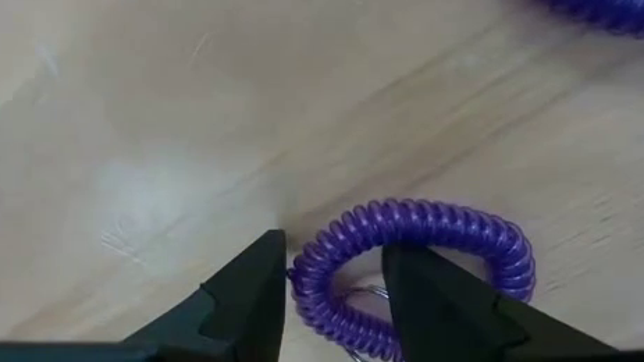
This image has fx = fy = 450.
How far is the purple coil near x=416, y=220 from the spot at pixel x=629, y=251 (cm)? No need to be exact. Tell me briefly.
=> Around 5 centimeters.
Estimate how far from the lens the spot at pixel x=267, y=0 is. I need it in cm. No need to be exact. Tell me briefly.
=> It's roughly 8 centimeters from the lens.
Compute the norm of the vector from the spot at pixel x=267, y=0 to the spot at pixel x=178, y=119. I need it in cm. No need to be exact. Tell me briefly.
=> About 3 centimeters apart.
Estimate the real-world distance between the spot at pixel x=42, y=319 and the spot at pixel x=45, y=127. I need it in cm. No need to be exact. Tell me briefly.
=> Looks like 6 centimeters.
